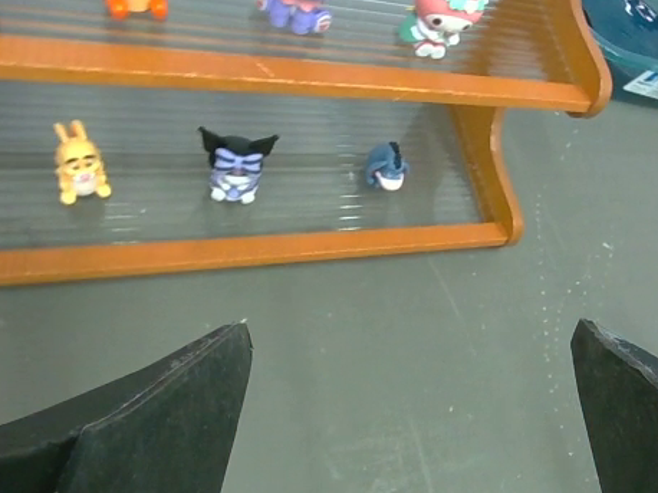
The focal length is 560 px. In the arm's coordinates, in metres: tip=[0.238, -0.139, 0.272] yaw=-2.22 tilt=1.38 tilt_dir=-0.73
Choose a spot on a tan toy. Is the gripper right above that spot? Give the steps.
Tan toy: pixel (79, 166)
Spot straight below the gripper: (254, 470)
Error right in the image ≈ -0.137 m
Error up in the image ≈ 0.159 m
Image right, in the arm's axes = (cos(yaw), sin(yaw)) = (cos(-2.22), sin(-2.22)) = (-0.605, -0.797)
Image up, in the arm's axes = (-sin(yaw), cos(yaw)) = (0.797, -0.605)
Move = error right · image right + error up · image up = -0.137 · (-0.605, -0.797) + 0.159 · (0.797, -0.605) = (0.210, 0.013) m
Target = tip + move = (0.238, -0.139) + (0.210, 0.013) = (0.448, -0.126) m
Length of the move = √(0.210² + 0.013²) = 0.210 m
Lined up (within 0.02 m)? 0.210 ≥ 0.02, so no
